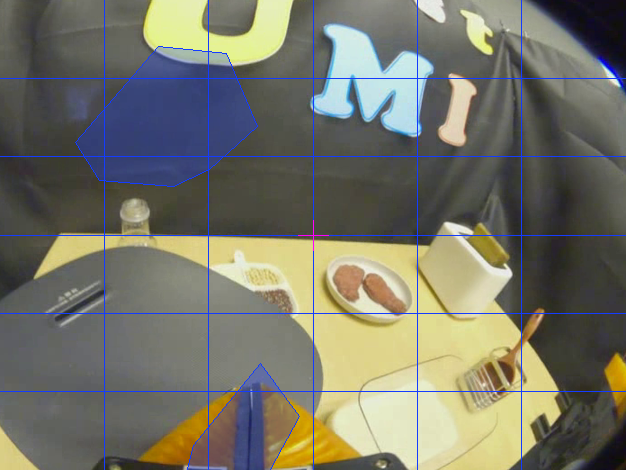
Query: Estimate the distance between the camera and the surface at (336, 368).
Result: 439 mm
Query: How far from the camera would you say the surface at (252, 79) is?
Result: 532 mm
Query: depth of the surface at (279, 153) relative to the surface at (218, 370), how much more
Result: 491 mm
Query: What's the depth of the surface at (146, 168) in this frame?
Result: 534 mm
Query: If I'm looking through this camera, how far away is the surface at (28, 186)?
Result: 403 mm
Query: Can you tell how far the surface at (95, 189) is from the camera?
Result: 498 mm
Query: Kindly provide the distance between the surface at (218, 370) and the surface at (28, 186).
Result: 668 mm
